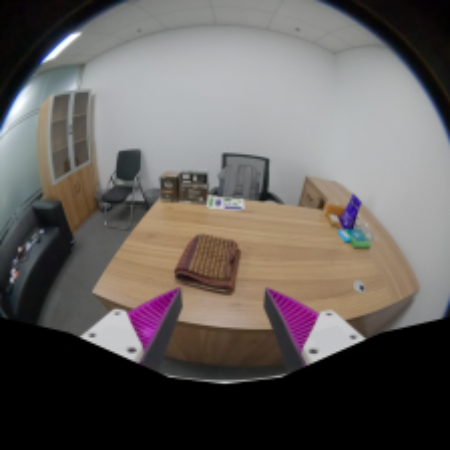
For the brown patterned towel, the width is 167 mm.
